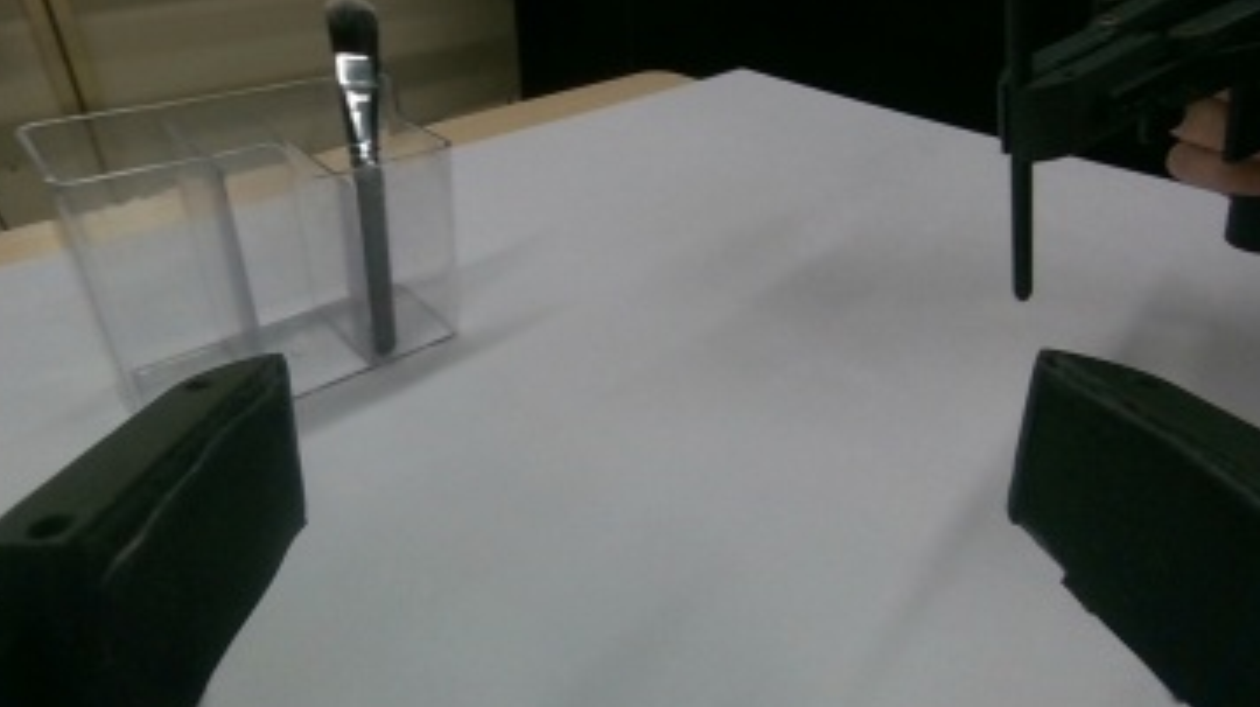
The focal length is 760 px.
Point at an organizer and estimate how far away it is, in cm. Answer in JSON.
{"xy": [204, 183], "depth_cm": 22.9}
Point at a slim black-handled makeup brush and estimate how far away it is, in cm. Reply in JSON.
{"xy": [348, 8], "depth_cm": 29.5}
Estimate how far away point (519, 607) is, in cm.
21.7
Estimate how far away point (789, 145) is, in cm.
54.0
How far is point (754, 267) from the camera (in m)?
0.39
